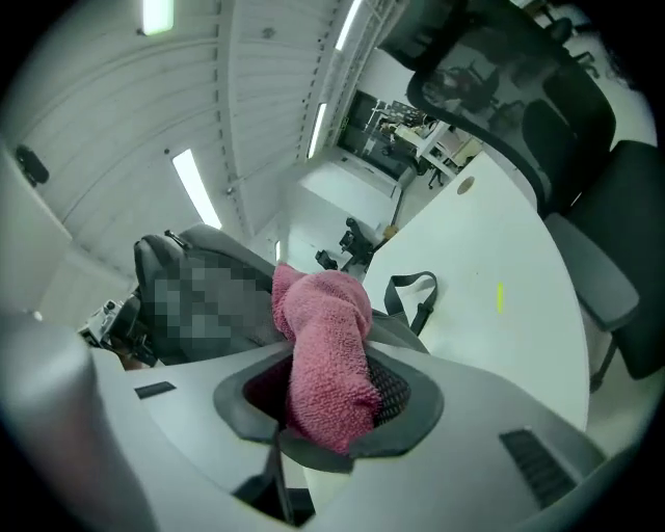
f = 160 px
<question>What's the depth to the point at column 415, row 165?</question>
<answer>Around 225.7 cm.</answer>
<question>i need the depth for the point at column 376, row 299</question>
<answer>The point at column 376, row 299 sits about 49.4 cm away.</answer>
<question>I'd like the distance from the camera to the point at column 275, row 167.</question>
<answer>300.9 cm or so.</answer>
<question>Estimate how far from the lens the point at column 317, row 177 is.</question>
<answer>About 361.0 cm from the camera.</answer>
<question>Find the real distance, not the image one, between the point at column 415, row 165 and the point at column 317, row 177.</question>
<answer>About 227.6 cm apart.</answer>
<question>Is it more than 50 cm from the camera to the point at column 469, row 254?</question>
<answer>Nope</answer>
